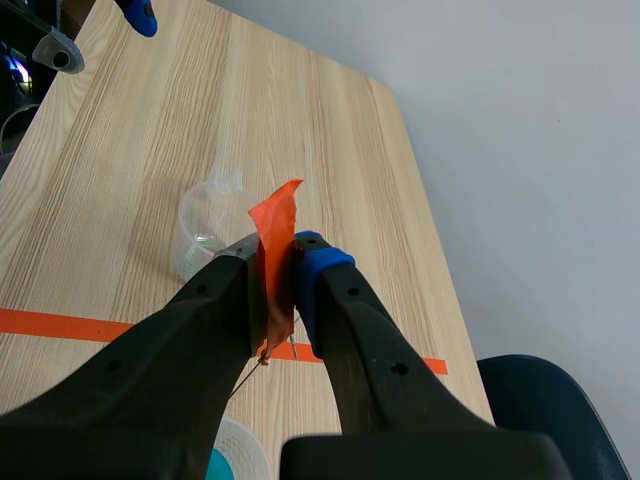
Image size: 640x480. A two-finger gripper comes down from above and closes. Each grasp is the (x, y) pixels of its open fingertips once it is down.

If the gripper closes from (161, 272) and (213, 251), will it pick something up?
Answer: Yes

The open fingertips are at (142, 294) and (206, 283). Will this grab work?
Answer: No

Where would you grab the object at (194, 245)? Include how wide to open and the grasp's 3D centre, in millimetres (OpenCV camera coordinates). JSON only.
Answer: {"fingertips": [[155, 256], [215, 250]], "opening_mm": 65, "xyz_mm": [-150, 17, 424]}

